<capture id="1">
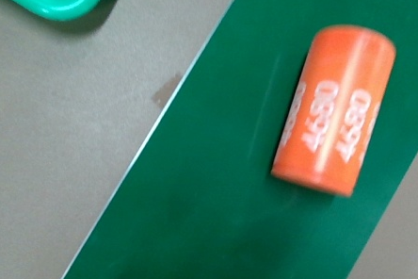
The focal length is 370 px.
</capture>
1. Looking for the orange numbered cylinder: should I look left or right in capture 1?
Right.
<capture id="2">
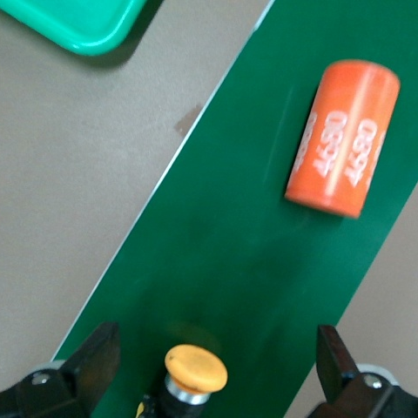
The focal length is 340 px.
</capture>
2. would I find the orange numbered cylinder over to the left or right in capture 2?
Right.
